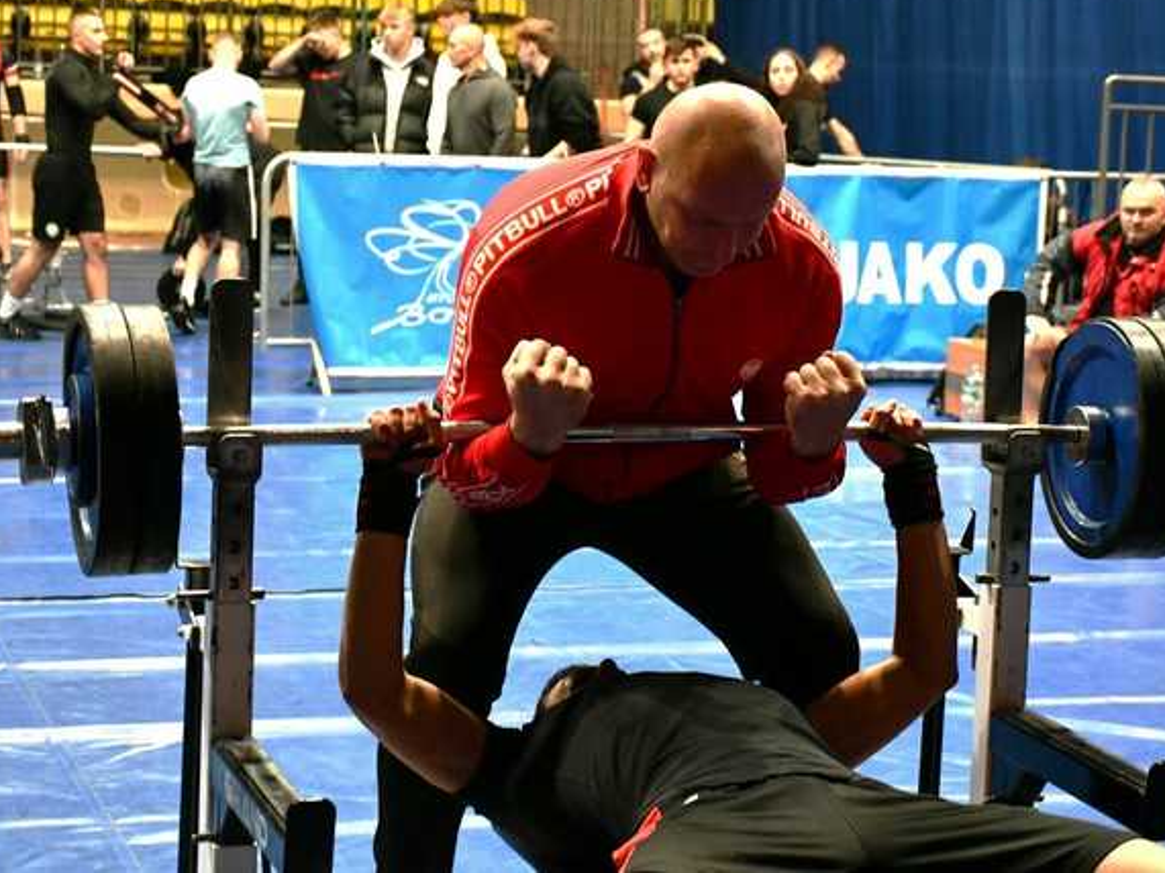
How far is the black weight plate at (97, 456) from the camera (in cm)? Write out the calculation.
Endpoints: (102, 305), (102, 576)
True size: about 36.5 cm
Size in the image = 576 - 305 = 271 px
Focal length: about 2180 px
Distance = focal length * true size / size in the image = 2180 * 36.5 / 271 = 293.6 cm
